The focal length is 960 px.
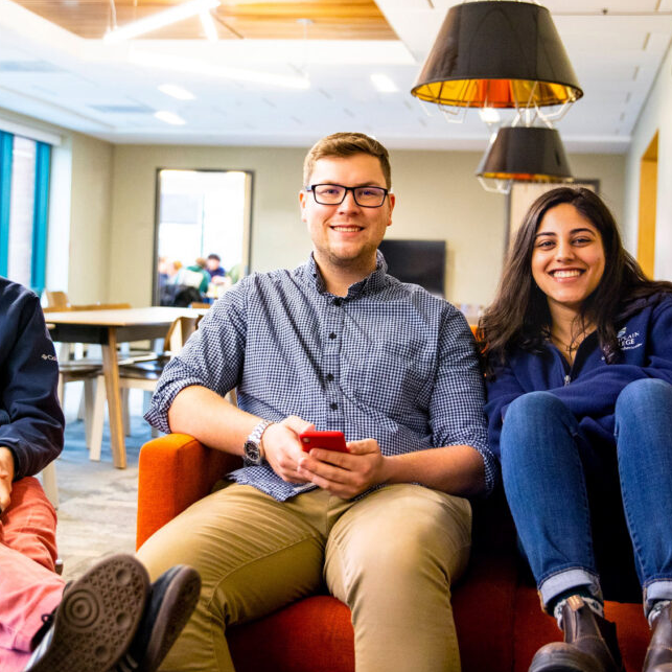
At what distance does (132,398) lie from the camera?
25.5 ft

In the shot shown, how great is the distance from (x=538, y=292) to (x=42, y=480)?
2.46 m

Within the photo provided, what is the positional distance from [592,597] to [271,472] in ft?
2.38

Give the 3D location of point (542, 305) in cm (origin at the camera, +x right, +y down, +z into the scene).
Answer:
(45, -7, 207)

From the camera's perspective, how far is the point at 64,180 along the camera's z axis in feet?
39.2

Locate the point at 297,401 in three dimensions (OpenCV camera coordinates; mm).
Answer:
(-80, 137, 1995)

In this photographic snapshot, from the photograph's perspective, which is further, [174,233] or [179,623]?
[174,233]

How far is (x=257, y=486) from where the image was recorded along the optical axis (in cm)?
190

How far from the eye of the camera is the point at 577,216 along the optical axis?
202 cm

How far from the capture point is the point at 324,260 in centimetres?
213

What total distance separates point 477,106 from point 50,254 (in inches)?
382

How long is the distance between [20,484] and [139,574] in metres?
0.80

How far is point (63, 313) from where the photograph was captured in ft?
18.7

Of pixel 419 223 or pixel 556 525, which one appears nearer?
pixel 556 525

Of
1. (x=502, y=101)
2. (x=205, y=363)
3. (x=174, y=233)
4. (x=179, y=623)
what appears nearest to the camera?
(x=179, y=623)

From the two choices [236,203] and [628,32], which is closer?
[628,32]

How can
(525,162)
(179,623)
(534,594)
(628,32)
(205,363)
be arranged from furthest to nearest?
(628,32) > (525,162) > (205,363) > (534,594) > (179,623)

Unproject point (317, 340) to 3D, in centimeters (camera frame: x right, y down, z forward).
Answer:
(-4, 1, 205)

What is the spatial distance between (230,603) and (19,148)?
10.6m

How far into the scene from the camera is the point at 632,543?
1486 millimetres

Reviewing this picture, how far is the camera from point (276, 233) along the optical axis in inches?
502

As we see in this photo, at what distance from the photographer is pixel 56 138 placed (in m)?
11.7

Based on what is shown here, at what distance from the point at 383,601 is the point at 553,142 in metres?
4.10
